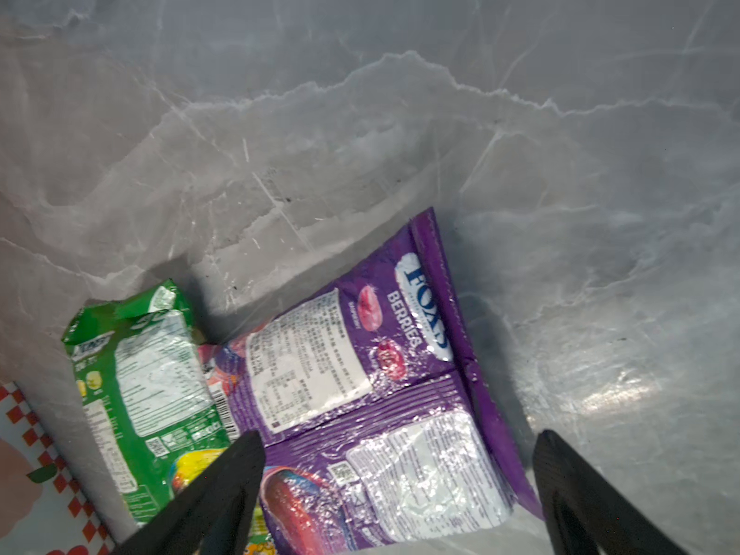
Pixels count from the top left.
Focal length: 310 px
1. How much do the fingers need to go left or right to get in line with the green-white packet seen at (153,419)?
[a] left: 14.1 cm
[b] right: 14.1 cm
a
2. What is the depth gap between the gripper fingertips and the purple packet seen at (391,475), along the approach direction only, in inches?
1.0 in.
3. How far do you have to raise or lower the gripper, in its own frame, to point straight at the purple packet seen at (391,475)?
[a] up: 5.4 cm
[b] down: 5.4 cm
b
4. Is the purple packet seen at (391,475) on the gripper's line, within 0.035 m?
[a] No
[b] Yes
a
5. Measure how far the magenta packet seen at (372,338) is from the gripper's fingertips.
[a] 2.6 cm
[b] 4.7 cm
b
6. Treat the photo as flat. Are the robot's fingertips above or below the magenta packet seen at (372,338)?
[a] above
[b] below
b
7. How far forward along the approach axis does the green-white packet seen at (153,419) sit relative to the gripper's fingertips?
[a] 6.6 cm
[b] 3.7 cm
a
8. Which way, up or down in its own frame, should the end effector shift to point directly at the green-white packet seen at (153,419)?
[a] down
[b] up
a
